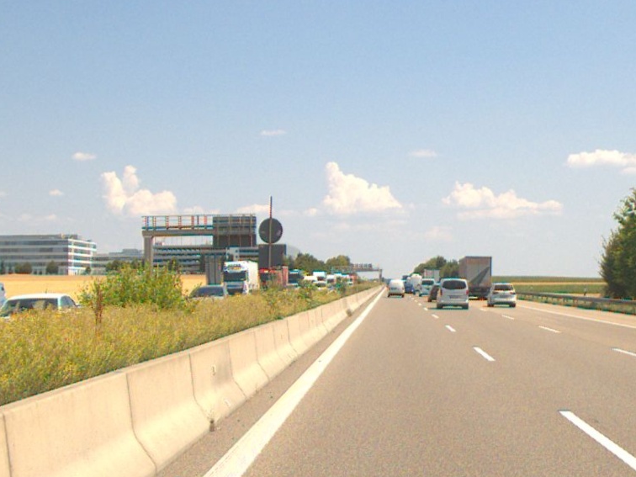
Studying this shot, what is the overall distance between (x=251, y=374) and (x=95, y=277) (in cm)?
318

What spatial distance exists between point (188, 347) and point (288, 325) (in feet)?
43.3

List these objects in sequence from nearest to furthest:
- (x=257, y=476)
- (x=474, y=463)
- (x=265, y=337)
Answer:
(x=257, y=476) → (x=474, y=463) → (x=265, y=337)

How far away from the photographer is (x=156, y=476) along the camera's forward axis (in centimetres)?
1089

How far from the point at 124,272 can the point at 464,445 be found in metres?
9.45

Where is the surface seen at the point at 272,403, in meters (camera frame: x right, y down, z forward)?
(-0.59, 2.06, 17.88)

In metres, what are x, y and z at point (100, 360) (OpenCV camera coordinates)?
(-1.81, 0.97, 11.48)

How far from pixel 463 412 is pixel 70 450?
8546mm

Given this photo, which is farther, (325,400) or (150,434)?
(325,400)

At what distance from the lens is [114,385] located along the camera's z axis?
10444 millimetres

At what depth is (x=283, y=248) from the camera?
42.0 m

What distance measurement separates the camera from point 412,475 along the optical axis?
11.1 m

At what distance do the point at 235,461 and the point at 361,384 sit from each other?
374 inches

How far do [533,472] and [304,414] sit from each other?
5.65 metres

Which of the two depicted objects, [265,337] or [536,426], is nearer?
[536,426]

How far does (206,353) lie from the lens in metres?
15.7

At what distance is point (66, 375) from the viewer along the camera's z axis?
1123 centimetres

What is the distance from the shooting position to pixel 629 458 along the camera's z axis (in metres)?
12.2

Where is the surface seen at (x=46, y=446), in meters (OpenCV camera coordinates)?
(-1.64, 1.20, 8.36)

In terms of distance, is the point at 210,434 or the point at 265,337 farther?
the point at 265,337

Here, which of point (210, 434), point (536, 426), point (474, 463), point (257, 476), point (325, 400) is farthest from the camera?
point (325, 400)

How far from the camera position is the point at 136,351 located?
1284 cm

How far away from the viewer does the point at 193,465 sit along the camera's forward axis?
1176 centimetres
